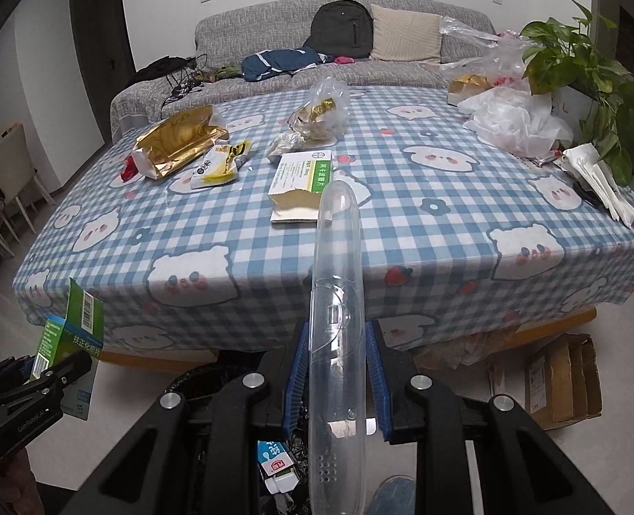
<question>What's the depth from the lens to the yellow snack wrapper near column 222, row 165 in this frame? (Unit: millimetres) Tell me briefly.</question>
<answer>Somewhere near 362 millimeters.</answer>
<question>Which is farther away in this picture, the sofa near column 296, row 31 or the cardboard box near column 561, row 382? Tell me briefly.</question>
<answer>the sofa</answer>
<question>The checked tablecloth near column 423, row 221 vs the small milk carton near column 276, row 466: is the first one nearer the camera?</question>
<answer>Yes</answer>
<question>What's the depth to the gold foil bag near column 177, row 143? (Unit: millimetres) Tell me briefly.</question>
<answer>399 millimeters.</answer>
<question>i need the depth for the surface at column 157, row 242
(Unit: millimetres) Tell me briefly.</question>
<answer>Approximately 276 millimeters.</answer>
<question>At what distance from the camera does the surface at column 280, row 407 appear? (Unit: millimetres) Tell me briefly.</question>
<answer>Close to 69 millimeters.</answer>
